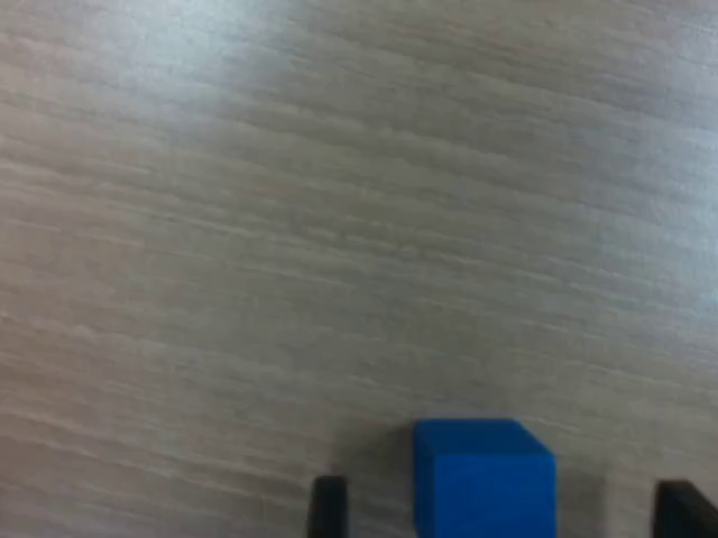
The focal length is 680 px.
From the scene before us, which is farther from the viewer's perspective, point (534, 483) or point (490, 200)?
point (490, 200)

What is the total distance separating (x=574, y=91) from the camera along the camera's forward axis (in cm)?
16.1

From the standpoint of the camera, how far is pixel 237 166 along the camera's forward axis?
0.158 metres

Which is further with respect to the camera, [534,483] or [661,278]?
[661,278]

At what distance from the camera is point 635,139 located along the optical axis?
163mm

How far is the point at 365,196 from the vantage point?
16.0 cm

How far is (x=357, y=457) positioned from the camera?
0.164 m

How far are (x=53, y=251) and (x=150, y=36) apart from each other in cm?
5.3

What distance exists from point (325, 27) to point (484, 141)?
0.147ft

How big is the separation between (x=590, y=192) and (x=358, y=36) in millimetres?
65

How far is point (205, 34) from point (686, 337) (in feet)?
0.437

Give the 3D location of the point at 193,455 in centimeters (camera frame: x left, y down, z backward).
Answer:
(3.9, 4.3, -16.2)

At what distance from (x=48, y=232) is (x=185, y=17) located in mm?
58

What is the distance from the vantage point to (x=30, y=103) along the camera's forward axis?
0.155m

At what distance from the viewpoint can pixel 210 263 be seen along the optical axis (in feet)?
0.522

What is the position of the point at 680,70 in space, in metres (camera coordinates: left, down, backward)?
(-0.075, -0.047, -0.162)

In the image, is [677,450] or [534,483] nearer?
[534,483]

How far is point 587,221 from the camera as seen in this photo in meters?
0.163

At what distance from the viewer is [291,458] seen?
163mm

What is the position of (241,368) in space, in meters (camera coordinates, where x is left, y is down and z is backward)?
(0.027, 0.023, -0.161)
